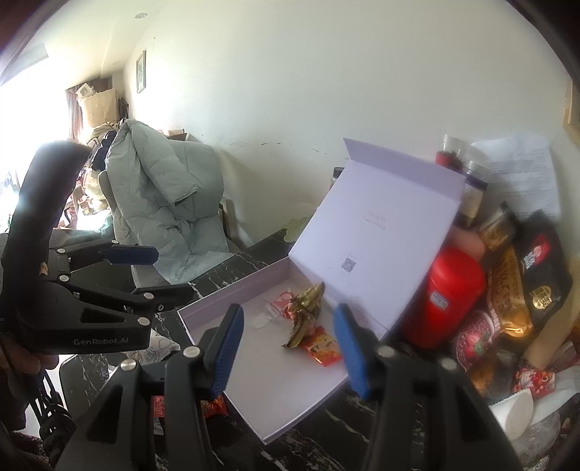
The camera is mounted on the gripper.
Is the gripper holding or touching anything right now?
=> No, the gripper's fingers are open and nothing is between them.
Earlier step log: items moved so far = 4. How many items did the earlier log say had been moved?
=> The log said 4 items had been moved.
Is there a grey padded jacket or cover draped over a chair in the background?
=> Yes, on the left.
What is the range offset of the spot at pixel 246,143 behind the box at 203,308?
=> Around 0.399 m deeper.
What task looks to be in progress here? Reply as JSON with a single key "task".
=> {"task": "packing snacks and small items into a box"}
